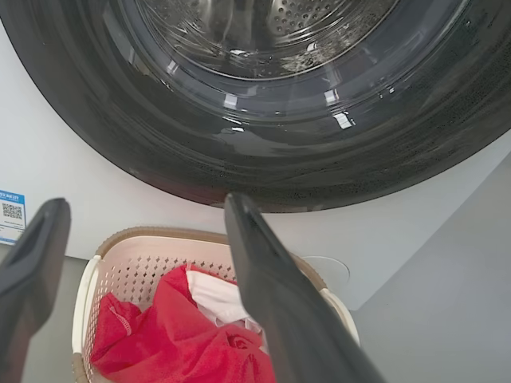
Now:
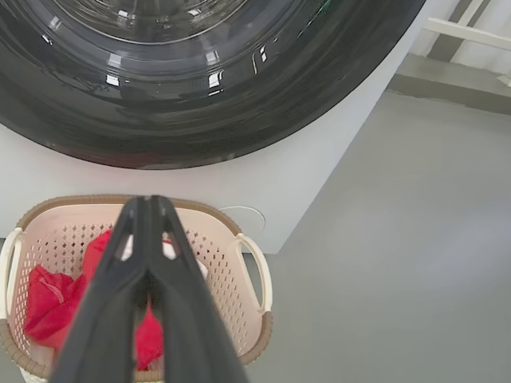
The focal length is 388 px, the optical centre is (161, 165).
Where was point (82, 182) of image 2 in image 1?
[163, 214]
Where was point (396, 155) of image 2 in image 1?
[490, 210]
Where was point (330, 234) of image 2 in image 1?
[414, 292]
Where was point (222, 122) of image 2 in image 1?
[323, 169]
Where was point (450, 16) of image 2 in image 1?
out of view
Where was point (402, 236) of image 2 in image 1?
[495, 304]
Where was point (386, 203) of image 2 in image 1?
[477, 264]
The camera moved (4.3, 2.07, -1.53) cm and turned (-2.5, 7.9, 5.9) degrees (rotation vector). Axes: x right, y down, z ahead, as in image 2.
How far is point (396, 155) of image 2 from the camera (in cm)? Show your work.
Same point in image 1: (490, 210)
Lens distortion: too large to triangulate
Estimated depth: about 113.5 cm
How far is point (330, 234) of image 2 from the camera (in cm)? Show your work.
Same point in image 1: (414, 292)
Lens distortion: too large to triangulate
Estimated depth: about 81.3 cm
